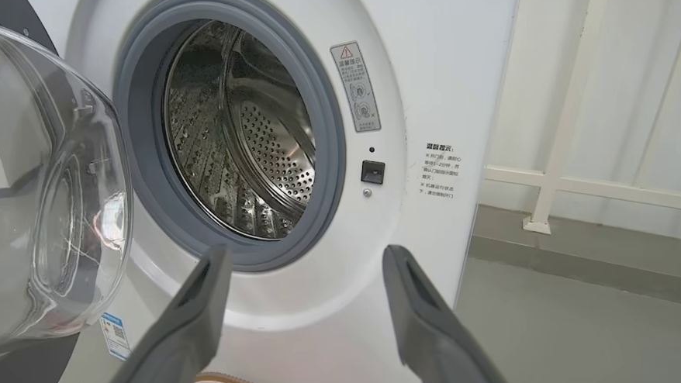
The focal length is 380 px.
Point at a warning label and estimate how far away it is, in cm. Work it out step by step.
Position in the image: (345, 52)
Endpoints: (344, 44), (370, 130)
Span in the image = sqrt((370 - 344)^2 + (130 - 44)^2) = 90 px
Real span ≈ 8.2 cm
Distance = focal length * real span / span in the image = 380 * 8.2 / 90 = 34.6 cm
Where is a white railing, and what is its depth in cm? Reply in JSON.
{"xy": [548, 180], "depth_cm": 99.1}
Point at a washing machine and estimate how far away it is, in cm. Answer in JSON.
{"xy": [286, 42], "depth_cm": 36.4}
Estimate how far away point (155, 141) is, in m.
0.560
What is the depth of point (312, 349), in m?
0.464
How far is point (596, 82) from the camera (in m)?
0.944
